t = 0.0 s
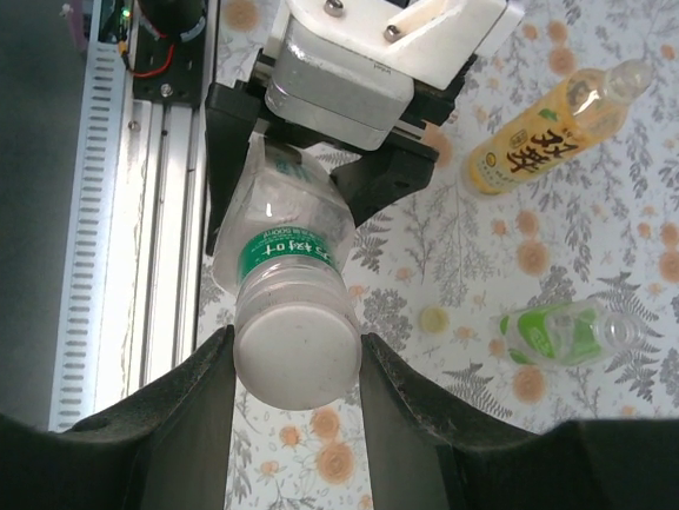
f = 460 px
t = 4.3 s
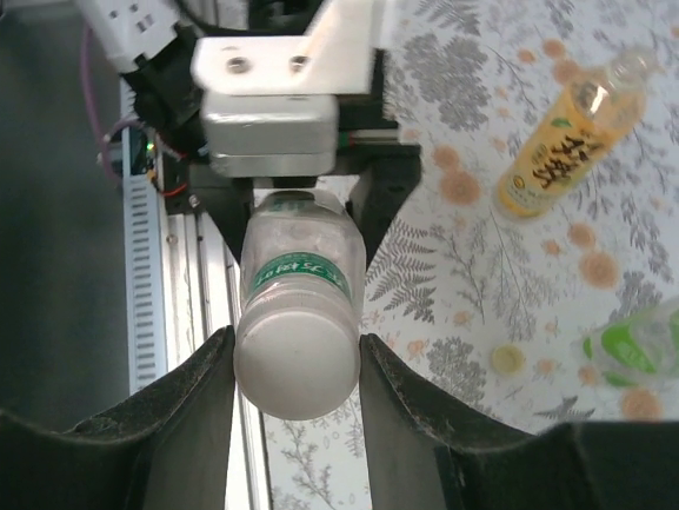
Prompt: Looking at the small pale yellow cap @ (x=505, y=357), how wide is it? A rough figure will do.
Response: 0.03 m

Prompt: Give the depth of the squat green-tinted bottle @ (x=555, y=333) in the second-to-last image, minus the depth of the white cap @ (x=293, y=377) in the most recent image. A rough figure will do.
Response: 0.28 m

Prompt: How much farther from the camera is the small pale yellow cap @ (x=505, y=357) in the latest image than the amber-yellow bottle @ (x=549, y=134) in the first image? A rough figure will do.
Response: 0.08 m

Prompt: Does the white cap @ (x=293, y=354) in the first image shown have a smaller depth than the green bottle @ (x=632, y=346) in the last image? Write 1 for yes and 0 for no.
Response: 1

